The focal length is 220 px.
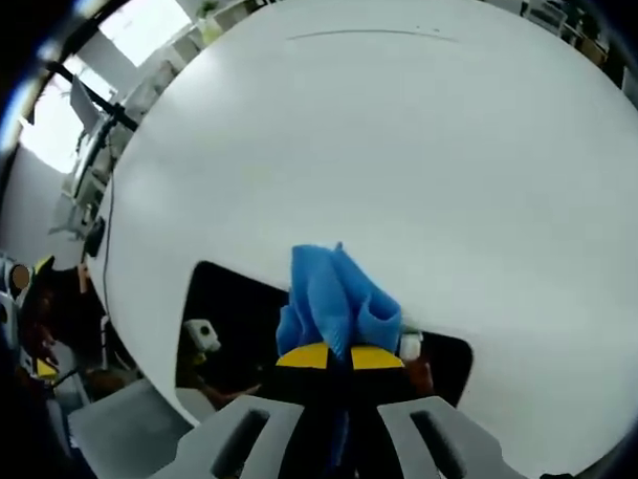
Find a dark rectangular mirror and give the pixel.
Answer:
(228, 334)

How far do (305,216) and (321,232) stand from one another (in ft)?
0.06

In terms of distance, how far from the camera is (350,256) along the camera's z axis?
0.479 ft

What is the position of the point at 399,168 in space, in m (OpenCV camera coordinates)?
(0.061, -0.054, 0.154)

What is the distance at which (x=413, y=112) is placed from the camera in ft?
0.54

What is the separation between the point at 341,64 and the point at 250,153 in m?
0.17

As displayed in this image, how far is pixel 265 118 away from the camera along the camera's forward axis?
8.45 inches

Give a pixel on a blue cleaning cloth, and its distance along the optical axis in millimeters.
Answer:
(333, 298), 112 millimeters

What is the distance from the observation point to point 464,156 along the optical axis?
0.464 ft

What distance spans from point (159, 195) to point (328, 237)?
0.25m

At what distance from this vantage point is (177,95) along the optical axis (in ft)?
1.18

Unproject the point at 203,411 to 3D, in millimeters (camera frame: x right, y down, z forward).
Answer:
(-112, 161, 140)

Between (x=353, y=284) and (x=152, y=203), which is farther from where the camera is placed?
(x=152, y=203)

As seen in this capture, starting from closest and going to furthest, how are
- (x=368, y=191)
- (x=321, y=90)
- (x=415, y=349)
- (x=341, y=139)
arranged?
1. (x=415, y=349)
2. (x=368, y=191)
3. (x=341, y=139)
4. (x=321, y=90)

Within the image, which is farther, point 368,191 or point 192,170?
point 192,170

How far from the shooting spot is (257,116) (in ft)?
0.72

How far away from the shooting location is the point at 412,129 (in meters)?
0.16

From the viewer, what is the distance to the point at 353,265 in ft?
0.42

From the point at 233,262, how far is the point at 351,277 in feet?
0.33
